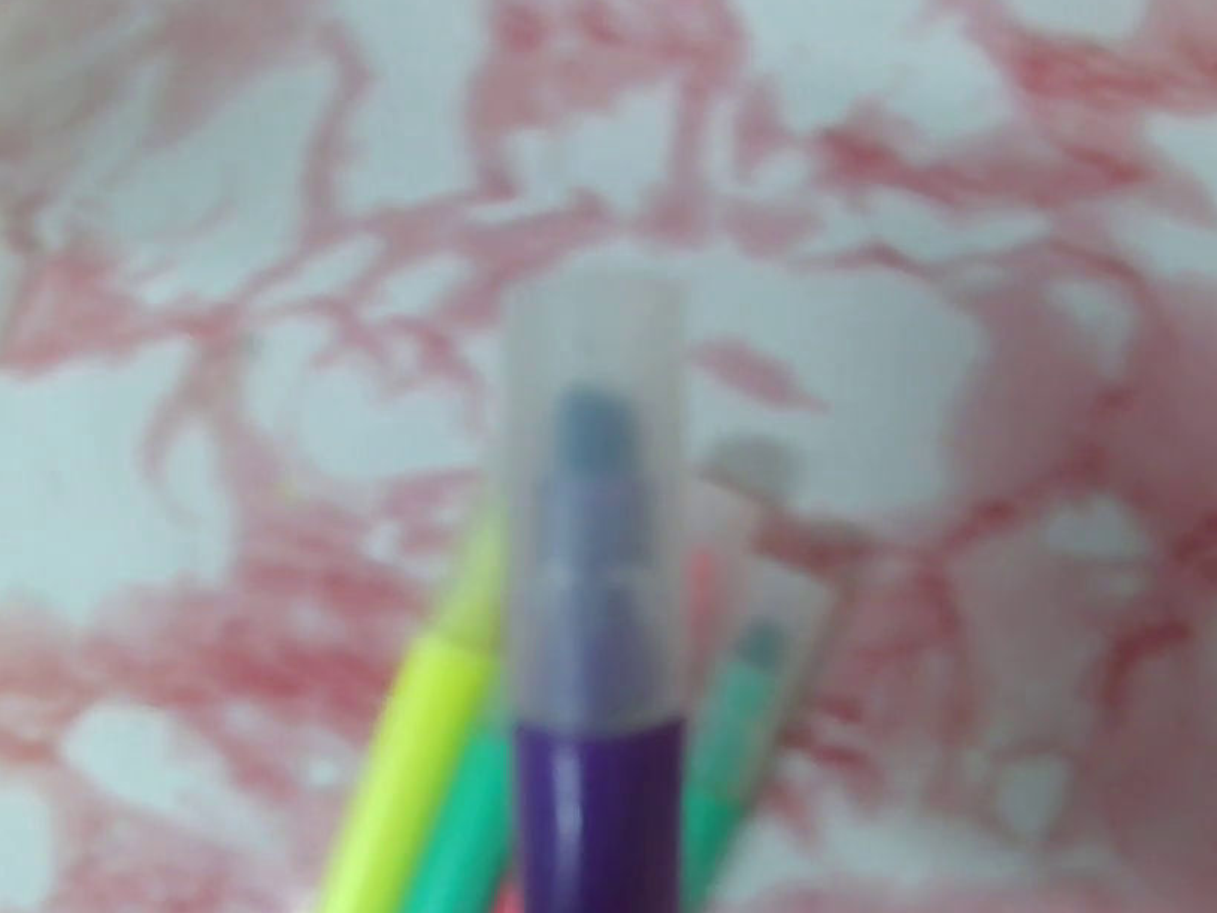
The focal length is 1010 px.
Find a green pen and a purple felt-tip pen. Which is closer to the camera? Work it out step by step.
Green pen: pixel (451, 892), depth ≈ 15.8 cm
Purple felt-tip pen: pixel (598, 626), depth ≈ 7.6 cm
Depths: 7.6 < 15.8
Closer to the camera: purple felt-tip pen
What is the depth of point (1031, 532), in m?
0.14
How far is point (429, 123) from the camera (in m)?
0.18
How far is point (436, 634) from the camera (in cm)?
16.2
